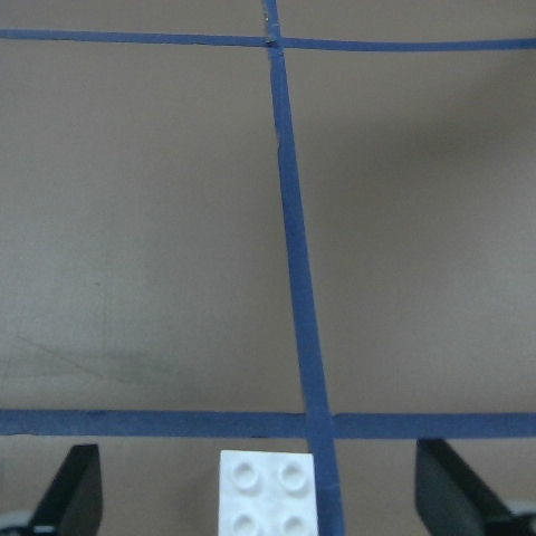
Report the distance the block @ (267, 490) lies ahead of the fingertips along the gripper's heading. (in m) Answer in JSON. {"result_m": 0.011}
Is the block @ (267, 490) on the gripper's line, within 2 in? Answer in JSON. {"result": true}
